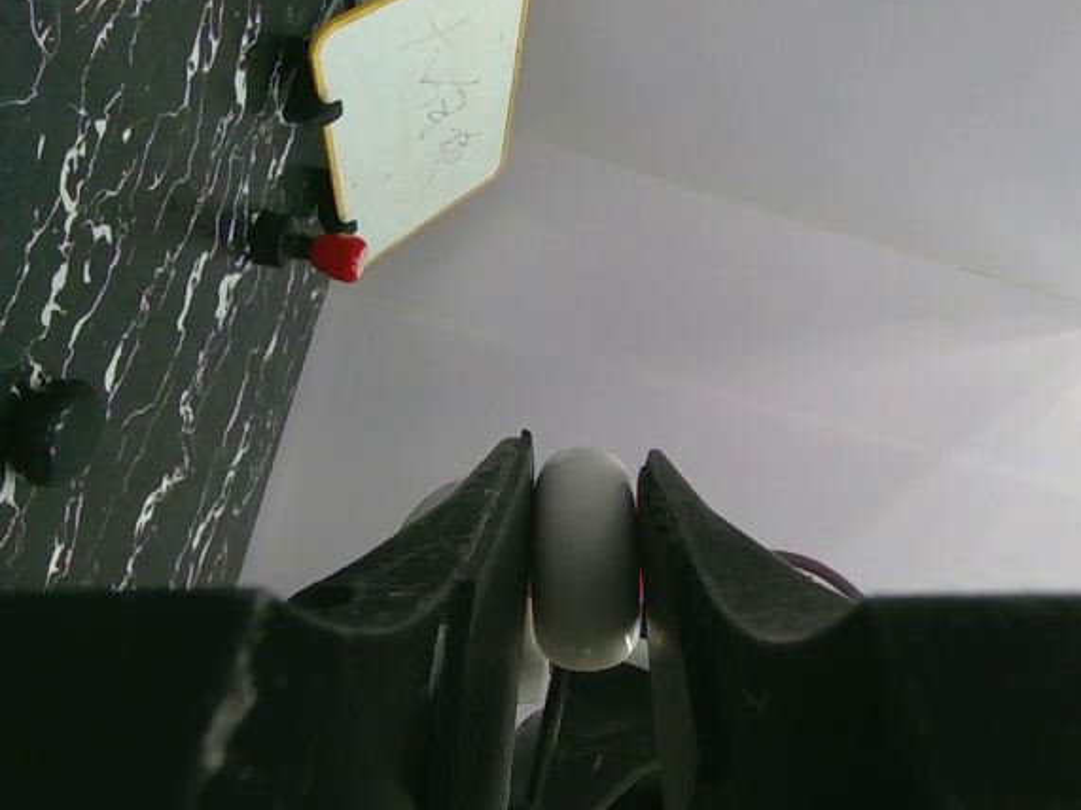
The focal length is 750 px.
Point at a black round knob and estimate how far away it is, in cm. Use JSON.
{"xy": [57, 430], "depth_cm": 32.2}
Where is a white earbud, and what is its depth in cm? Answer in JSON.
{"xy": [587, 540], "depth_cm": 12.8}
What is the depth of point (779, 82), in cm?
68.0
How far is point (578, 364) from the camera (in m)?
0.828
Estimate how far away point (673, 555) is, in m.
0.089
